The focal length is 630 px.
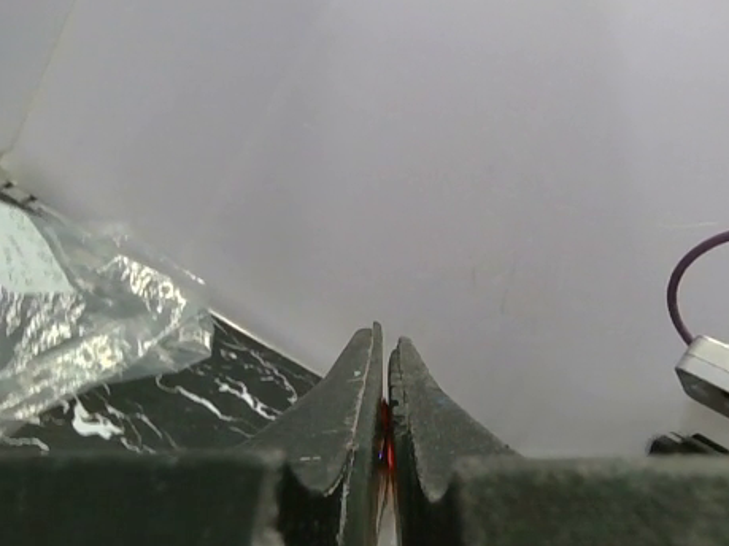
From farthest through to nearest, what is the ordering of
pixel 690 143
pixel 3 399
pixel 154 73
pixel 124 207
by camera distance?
pixel 124 207 > pixel 154 73 > pixel 690 143 > pixel 3 399

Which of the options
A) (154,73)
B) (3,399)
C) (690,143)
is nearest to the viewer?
(3,399)

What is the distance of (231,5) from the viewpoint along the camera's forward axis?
67.3 centimetres

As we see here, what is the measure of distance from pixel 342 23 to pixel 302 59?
2.28 inches

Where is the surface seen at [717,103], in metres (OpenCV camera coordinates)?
(0.371, -0.178, 0.632)

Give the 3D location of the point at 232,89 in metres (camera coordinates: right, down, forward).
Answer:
(-0.147, -0.205, 0.701)

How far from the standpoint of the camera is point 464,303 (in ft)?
2.452

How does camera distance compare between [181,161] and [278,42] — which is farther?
[181,161]

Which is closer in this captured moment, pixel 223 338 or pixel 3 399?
pixel 3 399

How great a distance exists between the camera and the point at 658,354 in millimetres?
739

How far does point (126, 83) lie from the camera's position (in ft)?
2.361

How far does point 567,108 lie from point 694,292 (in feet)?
0.873

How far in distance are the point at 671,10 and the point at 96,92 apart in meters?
0.634

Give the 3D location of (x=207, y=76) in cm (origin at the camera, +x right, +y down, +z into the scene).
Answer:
(-17.5, -21.9, 70.1)

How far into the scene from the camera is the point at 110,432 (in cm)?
50.9

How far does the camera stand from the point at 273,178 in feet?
2.383

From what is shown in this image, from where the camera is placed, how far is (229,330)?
0.719 meters

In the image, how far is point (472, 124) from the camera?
0.673m

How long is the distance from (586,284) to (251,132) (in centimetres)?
42.6

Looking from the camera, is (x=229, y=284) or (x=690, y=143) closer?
(x=690, y=143)

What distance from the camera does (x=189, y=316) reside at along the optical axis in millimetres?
588

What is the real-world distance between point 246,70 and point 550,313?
1.469ft

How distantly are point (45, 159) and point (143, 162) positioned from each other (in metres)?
0.129
